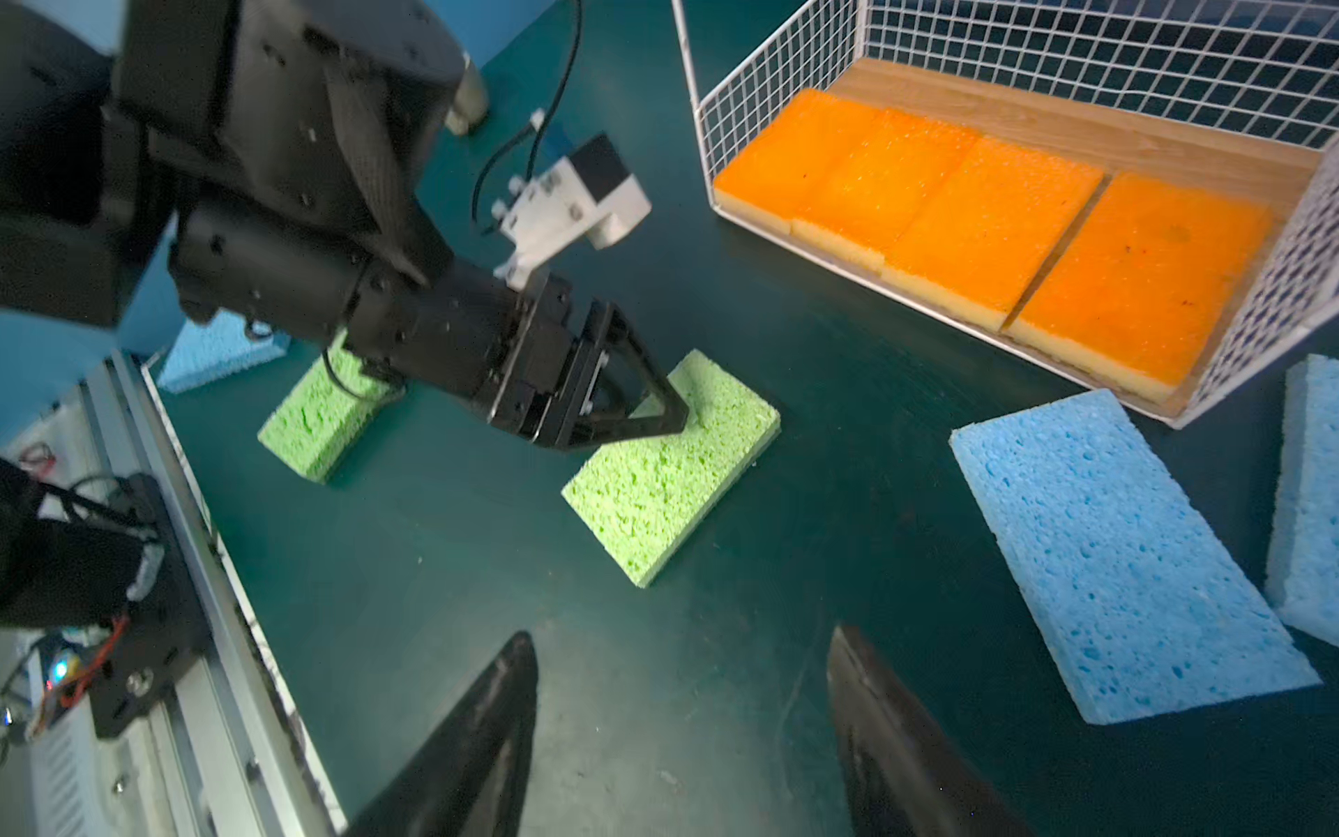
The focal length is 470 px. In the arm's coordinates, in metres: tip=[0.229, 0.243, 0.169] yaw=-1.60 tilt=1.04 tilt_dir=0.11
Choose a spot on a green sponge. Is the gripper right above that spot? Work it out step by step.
Green sponge: pixel (648, 486)
Spot straight below the gripper: (748, 677)
Offset right in the image ~ -0.046 m
Offset up in the image ~ 0.088 m
Image right, in the arm's axes = (cos(yaw), sin(yaw)) = (cos(-1.60), sin(-1.60)) = (-0.029, -1.000)
Image up, in the arm's axes = (-sin(yaw), cos(yaw)) = (1.000, -0.029)
Move = offset right * image right + offset up * image up = -0.046 * (-0.029, -1.000) + 0.088 * (1.000, -0.029) = (0.089, 0.043) m
Target = tip + move = (0.229, 0.243) + (0.089, 0.043) = (0.318, 0.286) m
Length of the move = sqrt(0.089**2 + 0.043**2) = 0.099 m
Lined up (within 0.02 m)? 0.099 >= 0.02, so no
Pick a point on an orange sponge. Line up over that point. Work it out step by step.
Orange sponge: pixel (1123, 312)
Spot straight below the gripper: (748, 677)
Offset right in the image ~ 0.198 m
Offset up in the image ~ 0.138 m
Image right, in the arm's axes = (cos(yaw), sin(yaw)) = (cos(-1.60), sin(-1.60)) = (-0.029, -1.000)
Image up, in the arm's axes = (-sin(yaw), cos(yaw)) = (1.000, -0.029)
Move = offset right * image right + offset up * image up = 0.198 * (-0.029, -1.000) + 0.138 * (1.000, -0.029) = (0.132, -0.202) m
Target = tip + move = (0.229, 0.243) + (0.132, -0.202) = (0.361, 0.041) m
Length of the move = sqrt(0.132**2 + (-0.202)**2) = 0.241 m
Lined up before the move (within 0.02 m)? 0.241 >= 0.02, so no
